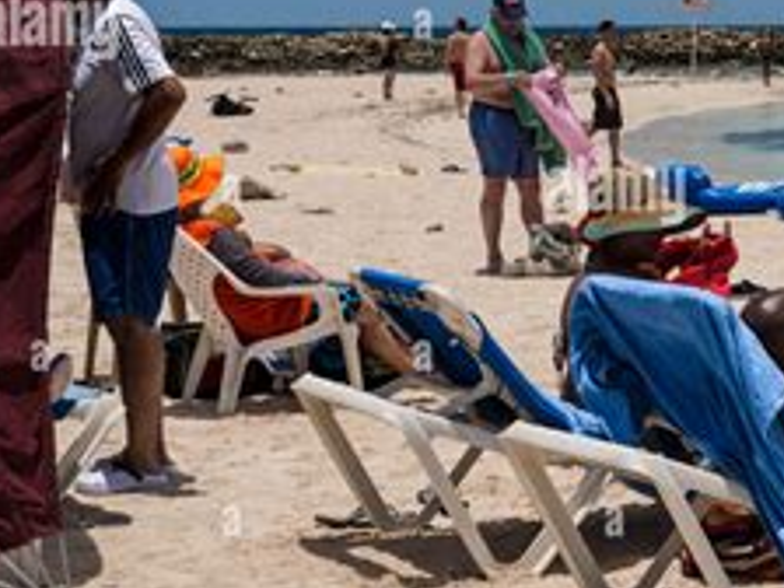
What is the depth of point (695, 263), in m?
6.129
